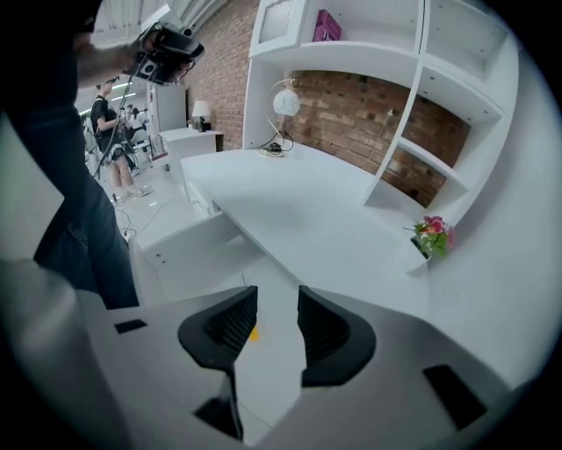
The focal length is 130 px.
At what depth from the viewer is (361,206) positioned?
1.438 ft

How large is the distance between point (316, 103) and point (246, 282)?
0.945m

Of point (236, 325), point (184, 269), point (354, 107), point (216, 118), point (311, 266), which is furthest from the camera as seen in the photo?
point (216, 118)

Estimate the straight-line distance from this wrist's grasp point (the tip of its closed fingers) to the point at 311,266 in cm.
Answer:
15.6

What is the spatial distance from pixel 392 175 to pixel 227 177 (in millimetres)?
764

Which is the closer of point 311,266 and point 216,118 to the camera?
point 311,266

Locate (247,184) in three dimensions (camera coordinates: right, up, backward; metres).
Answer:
(-0.113, 0.127, -0.425)

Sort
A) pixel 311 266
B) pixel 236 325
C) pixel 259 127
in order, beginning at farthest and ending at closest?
pixel 259 127, pixel 311 266, pixel 236 325

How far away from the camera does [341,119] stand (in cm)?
57.7

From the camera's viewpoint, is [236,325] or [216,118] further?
[216,118]

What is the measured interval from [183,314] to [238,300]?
38mm

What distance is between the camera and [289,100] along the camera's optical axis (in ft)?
1.618

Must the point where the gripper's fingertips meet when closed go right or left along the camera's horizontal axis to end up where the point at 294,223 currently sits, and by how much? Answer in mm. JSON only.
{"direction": "right", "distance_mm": 40}

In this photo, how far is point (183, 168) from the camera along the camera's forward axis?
50.9 centimetres

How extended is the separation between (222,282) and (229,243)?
4.90 inches

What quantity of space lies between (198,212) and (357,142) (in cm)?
87.0

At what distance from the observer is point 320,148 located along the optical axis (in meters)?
0.733

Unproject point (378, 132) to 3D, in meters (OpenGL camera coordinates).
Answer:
(0.478, 0.444, -0.492)

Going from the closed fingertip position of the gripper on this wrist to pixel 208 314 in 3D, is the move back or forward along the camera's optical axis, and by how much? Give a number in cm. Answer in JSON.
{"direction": "back", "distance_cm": 5.1}

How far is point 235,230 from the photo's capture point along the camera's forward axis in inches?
17.17

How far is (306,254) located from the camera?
0.264 m

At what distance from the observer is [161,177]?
1.761 meters

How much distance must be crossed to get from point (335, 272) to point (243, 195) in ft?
1.001

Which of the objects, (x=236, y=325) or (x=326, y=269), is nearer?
(x=236, y=325)

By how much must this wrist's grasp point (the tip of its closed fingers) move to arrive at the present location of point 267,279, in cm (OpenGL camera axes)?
(-2.9, -9.7, -22.7)

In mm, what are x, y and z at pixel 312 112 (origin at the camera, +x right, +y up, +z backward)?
(186, 661, -651)

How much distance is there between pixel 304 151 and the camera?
0.728 m
